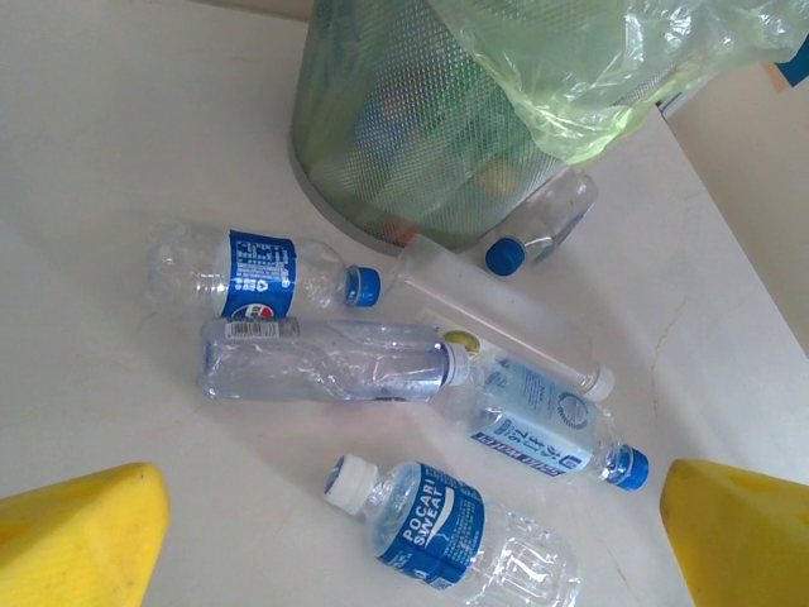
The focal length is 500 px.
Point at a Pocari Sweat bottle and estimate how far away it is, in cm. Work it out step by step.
Position in the image: (434, 530)
Endpoints: (428, 585), (476, 490)
Span in pixels = sqrt((476 - 428)^2 + (585 - 490)^2) = 106 px
Real span: about 5.9 cm
Distance from the camera = focal length * real span / span in pixels = 500 * 5.9 / 106 = 27.8 cm
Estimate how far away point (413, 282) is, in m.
0.365
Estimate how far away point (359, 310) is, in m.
0.375
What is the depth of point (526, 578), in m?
0.308
